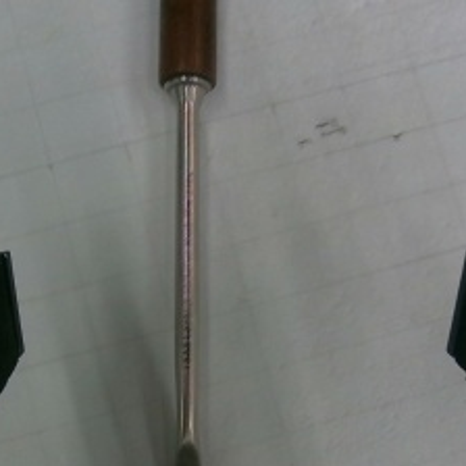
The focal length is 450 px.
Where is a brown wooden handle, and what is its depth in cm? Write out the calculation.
Location: (177, 61)
Edges: (161, 42), (215, 42)
Apparent span = 215 − 161 = 54 px
Actual span ≈ 1.6 cm
Distance from the camera = focal length × actual span / apparent span = 450 × 1.6 / 54 = 13.3 cm
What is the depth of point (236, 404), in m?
0.133
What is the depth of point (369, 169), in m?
0.138
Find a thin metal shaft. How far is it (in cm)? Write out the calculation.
Location: (190, 88)
Edges: (188, 78), (188, 442)
Apparent span = 442 − 78 = 364 px
Actual span ≈ 10.8 cm
Distance from the camera = focal length × actual span / apparent span = 450 × 10.8 / 364 = 13.4 cm
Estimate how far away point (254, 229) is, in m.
0.137
